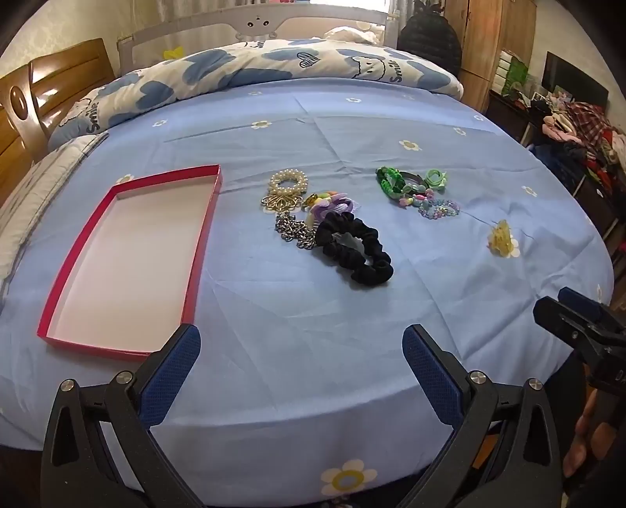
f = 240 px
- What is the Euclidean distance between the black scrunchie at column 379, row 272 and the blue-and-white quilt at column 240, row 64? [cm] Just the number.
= 91.0
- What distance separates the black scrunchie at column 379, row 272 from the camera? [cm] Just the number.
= 21.8
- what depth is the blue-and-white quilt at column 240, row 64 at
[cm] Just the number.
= 66.4
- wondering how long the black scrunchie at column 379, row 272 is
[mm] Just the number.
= 89
